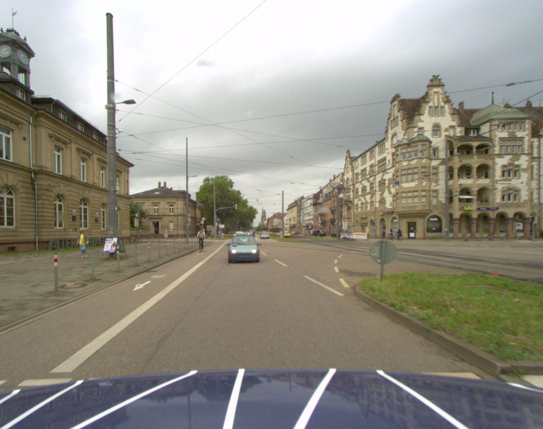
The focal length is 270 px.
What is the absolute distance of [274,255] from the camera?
18.3m

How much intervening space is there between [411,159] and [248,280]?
44003 mm

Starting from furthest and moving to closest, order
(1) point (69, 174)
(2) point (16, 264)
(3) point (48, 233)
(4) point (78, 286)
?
1. (1) point (69, 174)
2. (3) point (48, 233)
3. (2) point (16, 264)
4. (4) point (78, 286)

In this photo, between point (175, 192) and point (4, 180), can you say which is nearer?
point (4, 180)

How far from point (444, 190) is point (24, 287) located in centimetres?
5150

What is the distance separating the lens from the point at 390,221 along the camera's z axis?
51.4 metres

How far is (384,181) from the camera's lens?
5386cm

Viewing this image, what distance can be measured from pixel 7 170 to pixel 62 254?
20.6 feet

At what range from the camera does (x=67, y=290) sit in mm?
7224

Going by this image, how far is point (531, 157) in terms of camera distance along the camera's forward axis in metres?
45.0

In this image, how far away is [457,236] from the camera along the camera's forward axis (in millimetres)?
43218

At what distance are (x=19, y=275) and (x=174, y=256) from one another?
28.1ft

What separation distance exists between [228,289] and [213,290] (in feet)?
1.43

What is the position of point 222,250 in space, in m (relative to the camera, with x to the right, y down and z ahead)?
(-4.46, 3.24, 23.28)

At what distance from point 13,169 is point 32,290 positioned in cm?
1450

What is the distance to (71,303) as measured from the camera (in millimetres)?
5994

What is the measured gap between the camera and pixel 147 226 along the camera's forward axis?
59679mm

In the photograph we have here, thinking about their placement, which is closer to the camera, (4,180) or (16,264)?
(16,264)

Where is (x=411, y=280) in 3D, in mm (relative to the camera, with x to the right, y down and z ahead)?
(3959, 1938, 8156)

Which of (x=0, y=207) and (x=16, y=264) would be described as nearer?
(x=16, y=264)

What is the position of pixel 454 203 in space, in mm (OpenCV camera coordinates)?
(26970, -1422, 44261)

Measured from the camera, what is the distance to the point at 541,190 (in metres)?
47.0

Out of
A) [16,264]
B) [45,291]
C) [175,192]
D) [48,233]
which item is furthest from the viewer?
[175,192]
